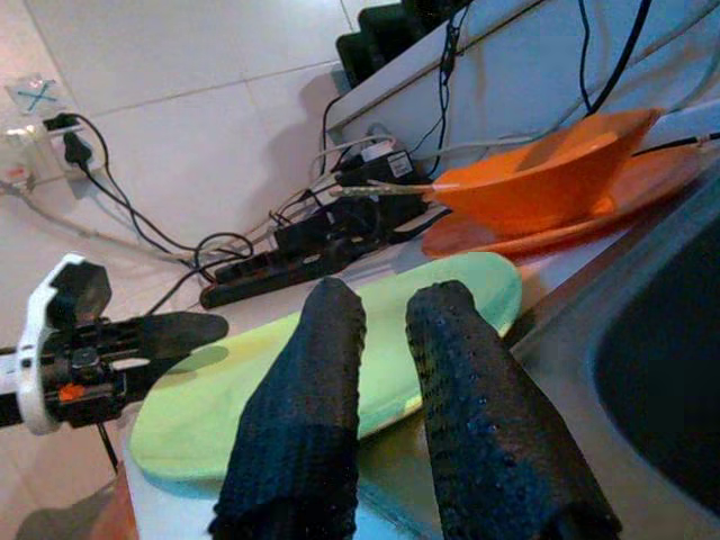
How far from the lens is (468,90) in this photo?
0.63 metres

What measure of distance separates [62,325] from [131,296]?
1.746ft

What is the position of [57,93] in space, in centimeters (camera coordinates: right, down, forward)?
(-47.3, -26.9, 70.3)

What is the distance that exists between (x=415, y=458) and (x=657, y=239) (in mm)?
215

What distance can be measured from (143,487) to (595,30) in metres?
0.56

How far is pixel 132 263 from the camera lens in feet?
2.49

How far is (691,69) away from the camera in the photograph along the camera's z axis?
42.6 cm

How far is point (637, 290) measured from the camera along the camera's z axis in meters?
0.23

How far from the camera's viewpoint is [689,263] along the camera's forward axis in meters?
0.25

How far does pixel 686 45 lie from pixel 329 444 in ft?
1.74

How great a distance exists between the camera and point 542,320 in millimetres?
221

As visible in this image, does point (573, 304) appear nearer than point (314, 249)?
Yes

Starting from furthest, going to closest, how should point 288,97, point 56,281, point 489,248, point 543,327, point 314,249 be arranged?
point 288,97 > point 314,249 > point 489,248 > point 56,281 > point 543,327

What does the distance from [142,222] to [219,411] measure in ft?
2.04

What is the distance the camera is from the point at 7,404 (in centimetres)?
23.9

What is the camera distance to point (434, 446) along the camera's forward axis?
2.99 inches

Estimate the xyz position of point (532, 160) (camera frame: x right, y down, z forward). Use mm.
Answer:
(172, -103, 444)

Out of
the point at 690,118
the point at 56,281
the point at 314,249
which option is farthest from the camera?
the point at 314,249

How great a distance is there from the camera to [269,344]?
12.07 inches

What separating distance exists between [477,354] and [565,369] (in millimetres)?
126

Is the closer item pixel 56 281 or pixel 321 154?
pixel 56 281

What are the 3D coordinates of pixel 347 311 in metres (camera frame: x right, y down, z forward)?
(-0.002, 0.009, 0.089)

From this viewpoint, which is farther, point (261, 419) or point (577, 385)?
point (577, 385)
